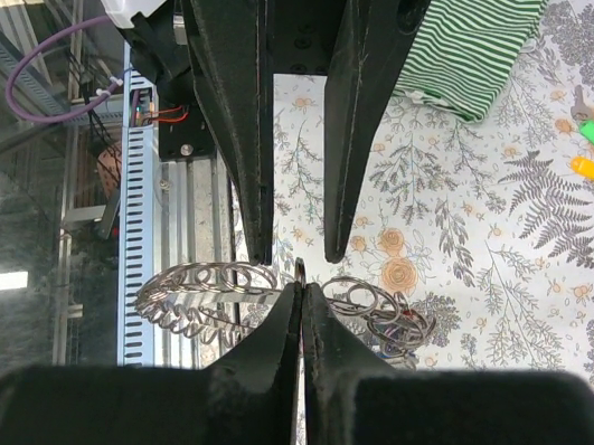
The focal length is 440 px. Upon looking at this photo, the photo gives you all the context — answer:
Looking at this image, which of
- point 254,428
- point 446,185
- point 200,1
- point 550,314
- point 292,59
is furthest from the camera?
point 446,185

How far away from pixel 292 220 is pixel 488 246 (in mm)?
227

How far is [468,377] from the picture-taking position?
0.109ft

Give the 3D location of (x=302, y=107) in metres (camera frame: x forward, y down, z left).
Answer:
(0.563, -0.146, -0.007)

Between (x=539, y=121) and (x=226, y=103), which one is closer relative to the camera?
(x=226, y=103)

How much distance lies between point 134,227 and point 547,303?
1.563ft

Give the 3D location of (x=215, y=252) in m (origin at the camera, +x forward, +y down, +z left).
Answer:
(0.505, 0.034, 0.094)

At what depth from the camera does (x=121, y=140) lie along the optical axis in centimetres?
55.8

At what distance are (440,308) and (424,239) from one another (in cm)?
7.9

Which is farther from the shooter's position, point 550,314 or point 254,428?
point 550,314

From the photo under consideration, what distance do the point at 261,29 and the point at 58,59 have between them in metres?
0.660

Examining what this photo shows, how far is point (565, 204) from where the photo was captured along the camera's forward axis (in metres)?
0.509

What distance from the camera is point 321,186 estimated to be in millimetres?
527

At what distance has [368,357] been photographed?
0.083m

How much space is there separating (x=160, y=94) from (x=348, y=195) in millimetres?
472

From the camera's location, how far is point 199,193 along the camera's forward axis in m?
0.529

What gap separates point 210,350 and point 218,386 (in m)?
0.460

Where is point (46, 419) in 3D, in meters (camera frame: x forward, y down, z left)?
(0.032, 0.015, 0.019)

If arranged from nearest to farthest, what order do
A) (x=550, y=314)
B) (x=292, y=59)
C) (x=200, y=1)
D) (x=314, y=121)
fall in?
(x=200, y=1)
(x=292, y=59)
(x=550, y=314)
(x=314, y=121)

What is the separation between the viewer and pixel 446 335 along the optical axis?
1.523ft

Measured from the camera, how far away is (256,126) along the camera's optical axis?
12.5 centimetres

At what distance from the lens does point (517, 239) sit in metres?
0.496

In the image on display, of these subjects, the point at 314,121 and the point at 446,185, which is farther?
the point at 314,121
